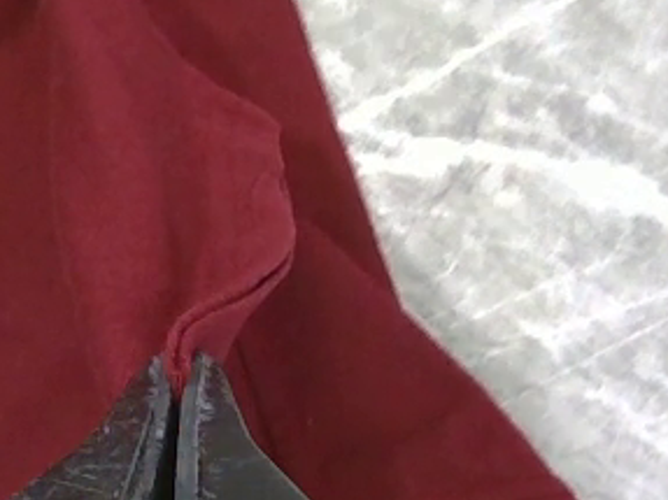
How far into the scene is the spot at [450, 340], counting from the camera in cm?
34.0

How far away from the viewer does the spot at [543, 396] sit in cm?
34.1

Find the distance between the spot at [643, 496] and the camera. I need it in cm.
34.0

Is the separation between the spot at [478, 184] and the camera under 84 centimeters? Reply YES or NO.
YES

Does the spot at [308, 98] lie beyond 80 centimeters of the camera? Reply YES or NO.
NO

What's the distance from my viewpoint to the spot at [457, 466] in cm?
32.5

